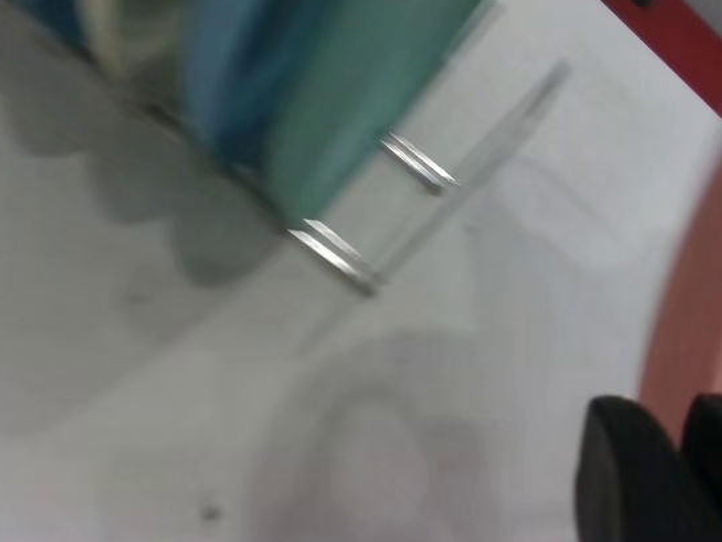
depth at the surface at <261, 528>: 10.6 in.
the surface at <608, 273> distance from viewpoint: 17.1 in.
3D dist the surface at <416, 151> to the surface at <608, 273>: 5.0 in.
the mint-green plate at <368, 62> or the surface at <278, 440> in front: The mint-green plate at <368, 62>.
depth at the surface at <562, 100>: 19.3 in.
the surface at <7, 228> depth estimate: 10.7 in.
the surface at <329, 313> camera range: 12.8 in.
